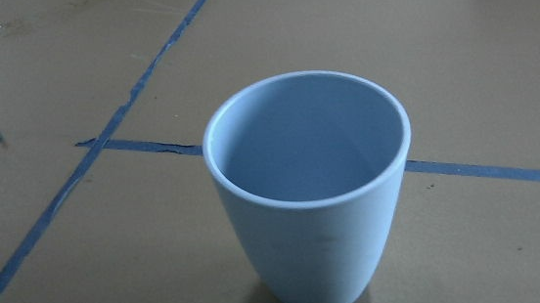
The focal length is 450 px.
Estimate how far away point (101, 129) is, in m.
0.349
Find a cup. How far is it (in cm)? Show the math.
Position in the image: (305, 149)
Opposite edges: (273, 293), (321, 70)
Span in pixels = √((321 - 273)² + (293 - 70)²) = 228 px
True span ≈ 10.6 cm
Depth = focal length × true span / span in pixels = 450 × 10.6 / 228 = 20.9 cm
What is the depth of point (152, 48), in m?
0.427
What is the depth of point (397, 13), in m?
0.443
